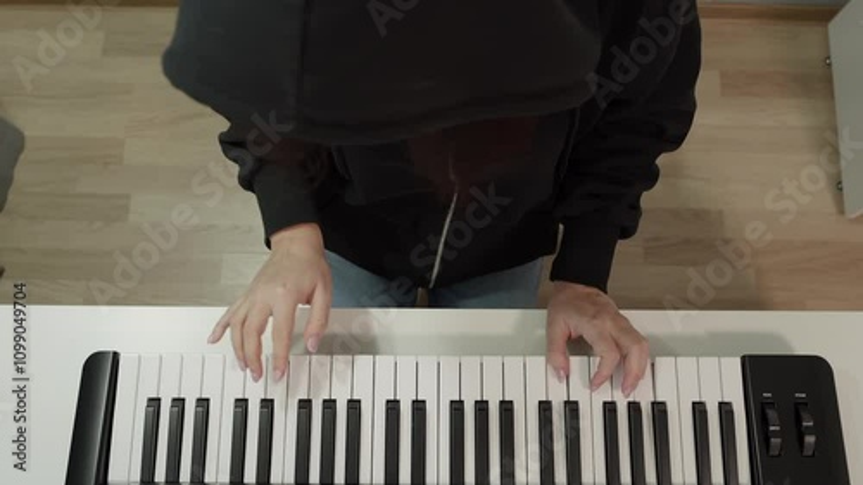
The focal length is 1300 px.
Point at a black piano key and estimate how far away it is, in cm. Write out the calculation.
Position in the image: (175, 439)
Endpoints: (171, 482), (180, 397)
Size in the image = sqrt((180 - 171)^2 + (482 - 397)^2) = 85 px
True size ≈ 8.8 cm
Distance = focal length * true size / size in the image = 1300 * 8.8 / 85 = 134.6 cm
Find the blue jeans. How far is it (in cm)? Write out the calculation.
Position in the image: (449, 297)
Endpoints: (333, 287), (537, 290)
Size in the image = sqrt((537 - 333)^2 + (290 - 287)^2) = 204 px
True size ≈ 28.7 cm
Distance = focal length * true size / size in the image = 1300 * 28.7 / 204 = 182.9 cm
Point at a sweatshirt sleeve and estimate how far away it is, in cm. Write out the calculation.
Position in the image: (623, 157)
Endpoints: (565, 278), (696, 16)
Size in the image = sqrt((696 - 565)^2 + (278 - 16)^2) = 293 px
True size ≈ 34.3 cm
Distance = focal length * true size / size in the image = 1300 * 34.3 / 293 = 152.2 cm
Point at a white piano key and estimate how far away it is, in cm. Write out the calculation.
Position in the image: (188, 416)
Endpoints: (183, 480), (194, 354)
Size in the image = sqrt((194 - 183)^2 + (480 - 354)^2) = 126 px
True size ≈ 13.2 cm
Distance = focal length * true size / size in the image = 1300 * 13.2 / 126 = 136.2 cm
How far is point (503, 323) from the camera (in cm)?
144.0
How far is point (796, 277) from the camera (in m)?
2.383
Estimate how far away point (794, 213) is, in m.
2.430
